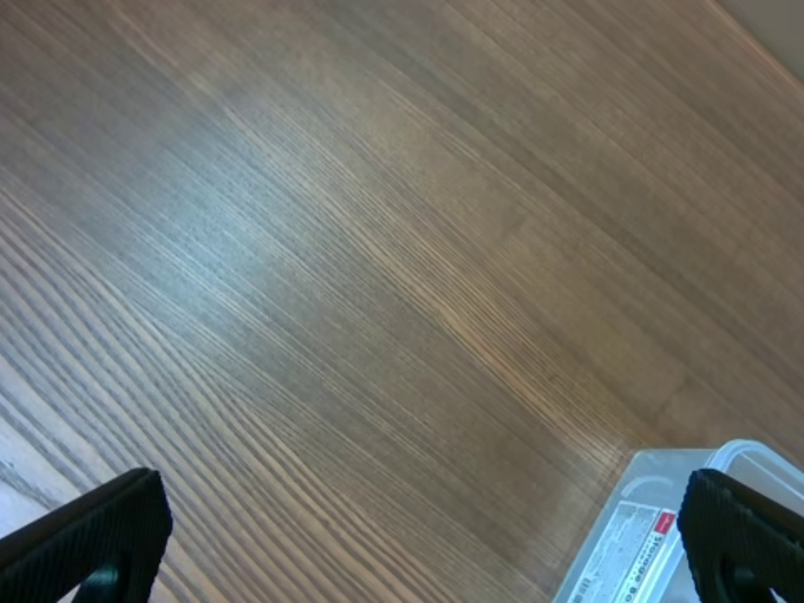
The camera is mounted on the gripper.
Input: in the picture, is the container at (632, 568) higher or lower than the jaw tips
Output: lower
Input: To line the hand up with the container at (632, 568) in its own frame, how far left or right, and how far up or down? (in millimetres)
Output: 107 to the right; 178 down
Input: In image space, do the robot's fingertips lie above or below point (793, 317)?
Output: below
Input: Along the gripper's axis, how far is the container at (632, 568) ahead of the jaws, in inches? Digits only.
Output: 5
